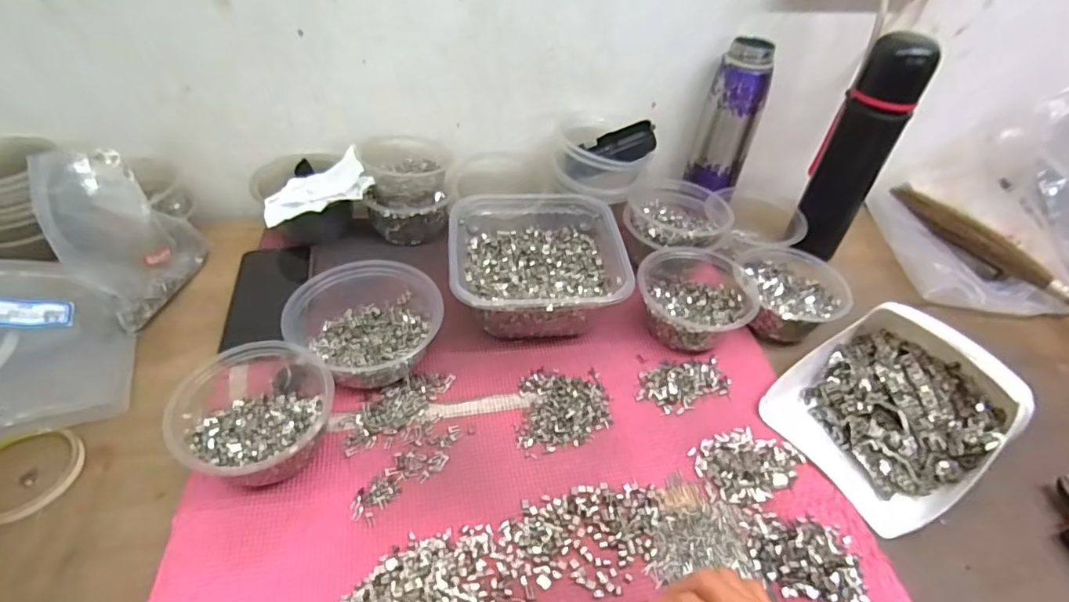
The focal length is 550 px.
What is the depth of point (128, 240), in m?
0.505
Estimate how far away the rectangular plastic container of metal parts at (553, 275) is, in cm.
57.3
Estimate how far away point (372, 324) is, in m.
0.474
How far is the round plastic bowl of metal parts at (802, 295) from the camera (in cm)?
59.4
